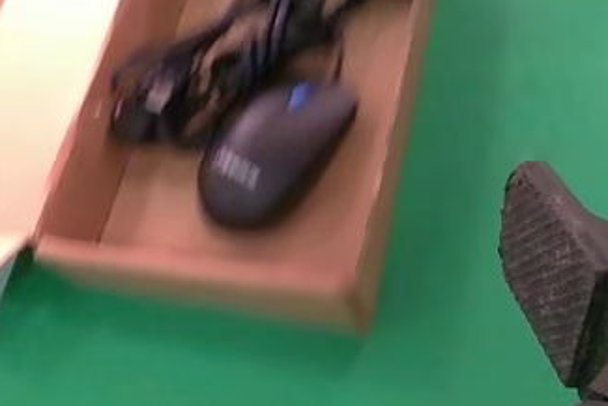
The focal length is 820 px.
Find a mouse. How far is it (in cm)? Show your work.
Pixel: (270, 150)
Edge pixels: (215, 221), (326, 82)
Size in pixels = √((326 - 215)² + (221 - 82)²) = 178 px
Physical size ≈ 10.2 cm
Depth = focal length × physical size / size in pixels = 820 × 10.2 / 178 = 47.0 cm
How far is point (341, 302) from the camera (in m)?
0.390
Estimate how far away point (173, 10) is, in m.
0.555
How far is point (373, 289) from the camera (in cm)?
40.9
